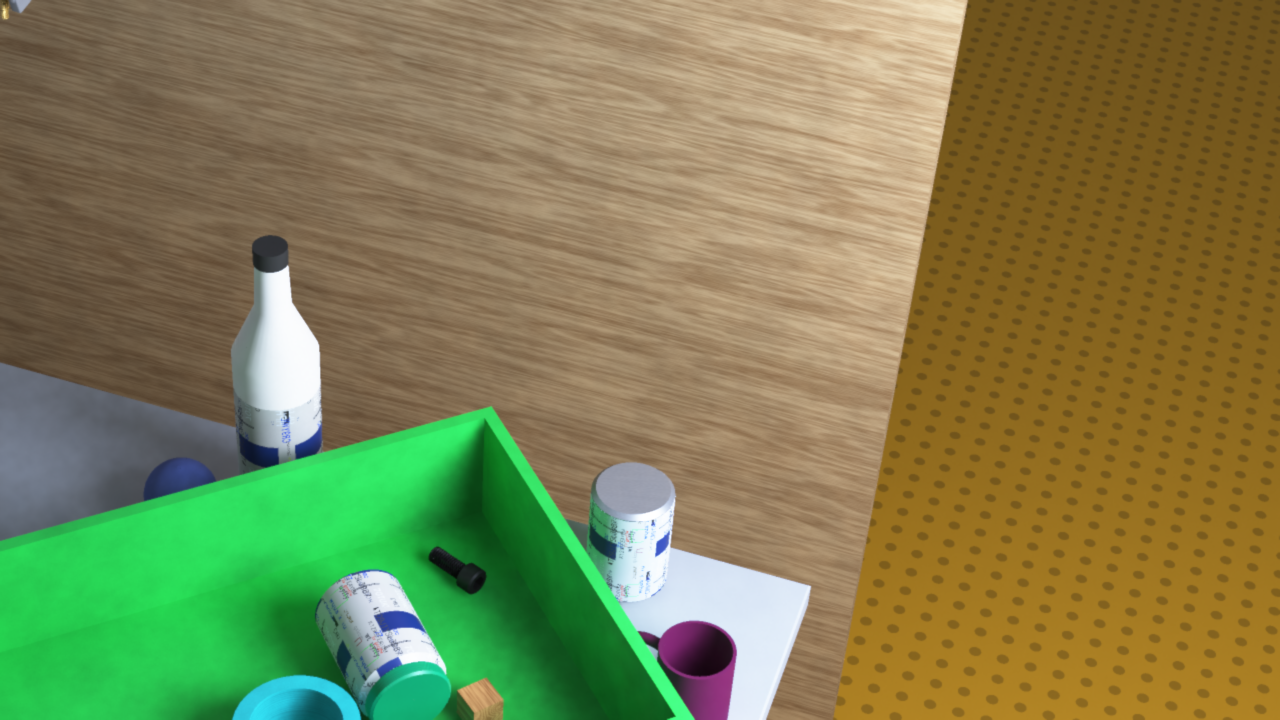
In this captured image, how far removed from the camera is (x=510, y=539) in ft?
6.661

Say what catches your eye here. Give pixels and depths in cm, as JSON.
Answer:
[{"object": "jar", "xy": [382, 648], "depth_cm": 184.9}, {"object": "cube", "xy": [479, 702], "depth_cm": 187.5}]

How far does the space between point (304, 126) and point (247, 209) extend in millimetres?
143

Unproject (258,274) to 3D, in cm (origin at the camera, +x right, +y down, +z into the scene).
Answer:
(-32.0, -7.2, 189.0)

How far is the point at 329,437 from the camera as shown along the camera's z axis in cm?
255.2

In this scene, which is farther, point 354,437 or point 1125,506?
point 1125,506

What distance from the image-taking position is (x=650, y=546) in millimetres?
1970

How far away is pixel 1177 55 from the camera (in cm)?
408.9

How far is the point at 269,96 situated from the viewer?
2271mm

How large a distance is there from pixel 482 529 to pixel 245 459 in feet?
0.743

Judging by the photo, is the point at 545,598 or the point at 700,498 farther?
the point at 700,498

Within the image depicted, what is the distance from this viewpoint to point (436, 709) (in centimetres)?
187.4

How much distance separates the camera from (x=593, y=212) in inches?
87.92

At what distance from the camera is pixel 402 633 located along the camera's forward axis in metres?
1.862

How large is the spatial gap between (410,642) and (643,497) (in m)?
0.247

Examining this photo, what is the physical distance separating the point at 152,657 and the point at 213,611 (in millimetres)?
71

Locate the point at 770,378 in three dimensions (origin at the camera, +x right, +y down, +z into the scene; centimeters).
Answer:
(13.3, 1.9, 229.4)

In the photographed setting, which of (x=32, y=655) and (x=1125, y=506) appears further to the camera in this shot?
(x=1125, y=506)
